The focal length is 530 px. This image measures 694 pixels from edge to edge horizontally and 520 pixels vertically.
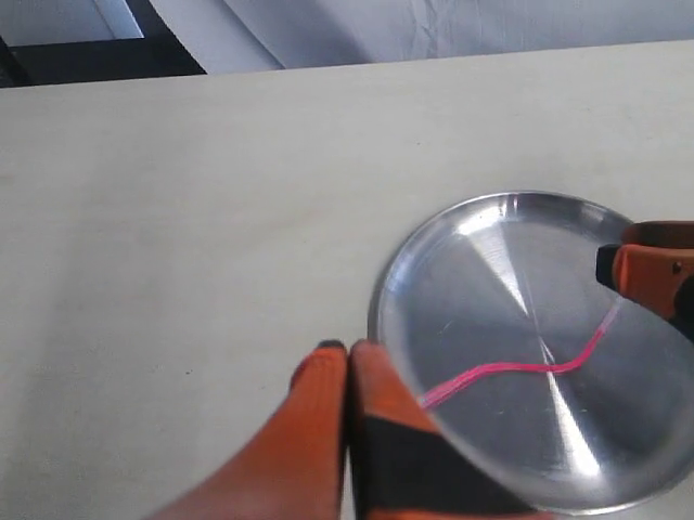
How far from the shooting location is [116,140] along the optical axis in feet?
1.910

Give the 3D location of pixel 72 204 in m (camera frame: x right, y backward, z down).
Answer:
(-0.275, -0.541, -0.032)

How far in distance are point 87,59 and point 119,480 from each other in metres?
0.738

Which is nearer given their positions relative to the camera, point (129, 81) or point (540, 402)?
point (540, 402)

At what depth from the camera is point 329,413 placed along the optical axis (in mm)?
85

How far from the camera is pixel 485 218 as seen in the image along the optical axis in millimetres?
488

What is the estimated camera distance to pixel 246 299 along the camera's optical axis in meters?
0.473

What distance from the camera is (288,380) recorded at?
0.433m

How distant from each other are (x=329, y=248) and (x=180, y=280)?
138mm

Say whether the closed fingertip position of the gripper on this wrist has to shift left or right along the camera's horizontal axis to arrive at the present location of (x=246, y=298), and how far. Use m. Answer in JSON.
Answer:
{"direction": "left", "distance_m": 0.090}

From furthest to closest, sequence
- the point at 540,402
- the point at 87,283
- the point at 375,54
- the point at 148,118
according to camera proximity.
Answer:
the point at 375,54
the point at 148,118
the point at 87,283
the point at 540,402

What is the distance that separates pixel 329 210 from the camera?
0.515 m

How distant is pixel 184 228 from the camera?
0.517 m

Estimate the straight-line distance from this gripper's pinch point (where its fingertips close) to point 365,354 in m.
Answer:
0.015

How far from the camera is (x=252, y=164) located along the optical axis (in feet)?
1.811

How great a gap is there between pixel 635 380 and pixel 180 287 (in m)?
0.382

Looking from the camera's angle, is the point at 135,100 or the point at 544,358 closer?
the point at 544,358

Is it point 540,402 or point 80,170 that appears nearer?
point 540,402

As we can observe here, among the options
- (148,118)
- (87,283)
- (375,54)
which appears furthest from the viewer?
(375,54)

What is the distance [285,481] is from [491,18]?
75.5cm

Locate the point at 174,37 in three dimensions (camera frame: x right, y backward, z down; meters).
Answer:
(-0.231, -0.723, -0.267)

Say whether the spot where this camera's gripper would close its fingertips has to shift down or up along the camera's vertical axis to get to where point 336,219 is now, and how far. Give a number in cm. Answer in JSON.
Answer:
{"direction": "up", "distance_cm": 4.8}

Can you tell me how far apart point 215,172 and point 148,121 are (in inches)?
4.44

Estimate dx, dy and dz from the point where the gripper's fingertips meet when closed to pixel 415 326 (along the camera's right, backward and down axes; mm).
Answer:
(57, -325, 44)

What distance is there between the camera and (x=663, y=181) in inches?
19.87

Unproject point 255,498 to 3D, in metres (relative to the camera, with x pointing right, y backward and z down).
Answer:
(-0.010, -0.061, 0.030)

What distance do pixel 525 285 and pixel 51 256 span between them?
43.6cm
